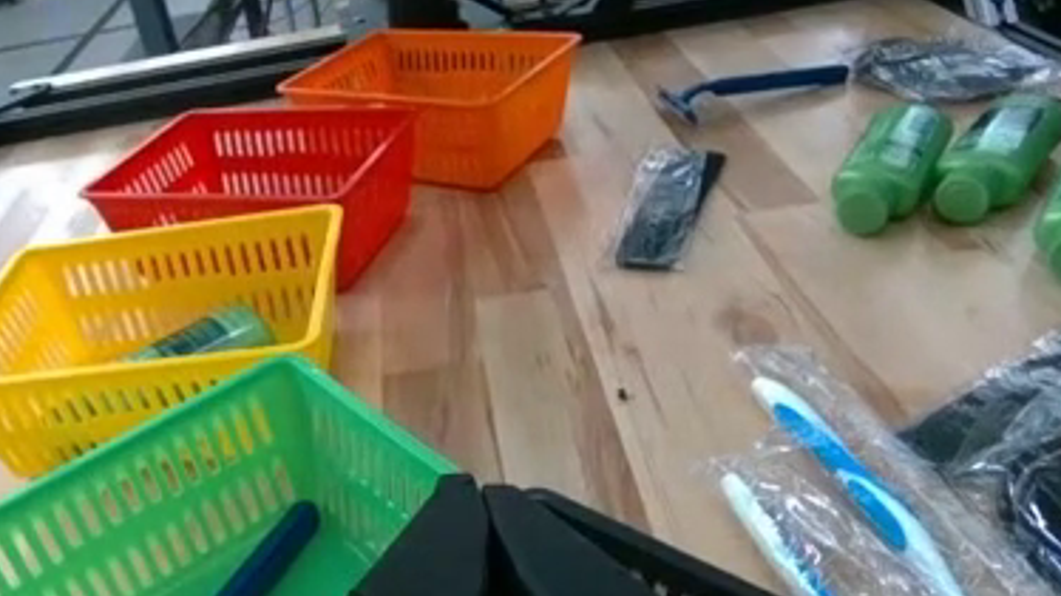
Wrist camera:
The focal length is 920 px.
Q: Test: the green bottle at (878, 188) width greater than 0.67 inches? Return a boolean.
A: true
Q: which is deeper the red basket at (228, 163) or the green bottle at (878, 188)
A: red basket
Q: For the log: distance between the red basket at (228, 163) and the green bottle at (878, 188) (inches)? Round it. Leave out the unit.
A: 16
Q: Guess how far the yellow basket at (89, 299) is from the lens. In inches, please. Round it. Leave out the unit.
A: 19
